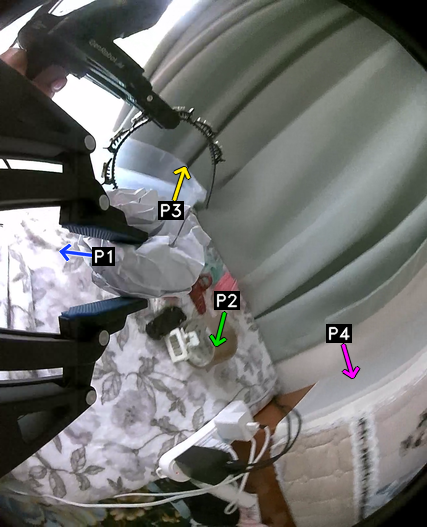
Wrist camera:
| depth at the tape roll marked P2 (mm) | 285 |
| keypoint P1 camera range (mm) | 300 |
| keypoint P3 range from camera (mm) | 466 |
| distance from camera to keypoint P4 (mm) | 228 |
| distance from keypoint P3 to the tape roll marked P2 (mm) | 408 |
